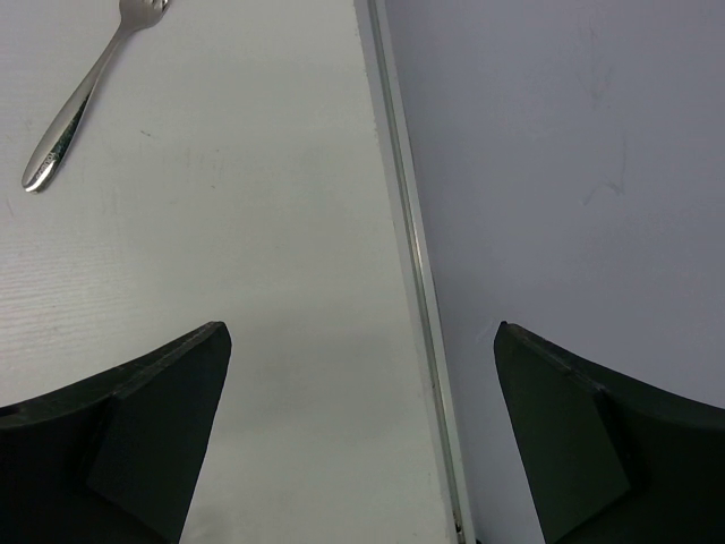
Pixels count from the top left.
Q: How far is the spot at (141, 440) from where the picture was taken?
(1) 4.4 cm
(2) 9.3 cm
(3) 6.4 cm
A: (2)
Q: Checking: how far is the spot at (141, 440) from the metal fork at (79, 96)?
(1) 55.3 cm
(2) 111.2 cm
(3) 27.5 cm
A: (3)
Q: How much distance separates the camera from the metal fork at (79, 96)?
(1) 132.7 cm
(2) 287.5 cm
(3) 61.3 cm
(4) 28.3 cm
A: (4)
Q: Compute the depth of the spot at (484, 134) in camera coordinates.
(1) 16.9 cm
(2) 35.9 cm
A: (2)
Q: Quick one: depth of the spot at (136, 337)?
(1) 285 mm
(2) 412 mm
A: (1)
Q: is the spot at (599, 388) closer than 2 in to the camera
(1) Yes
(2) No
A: (2)
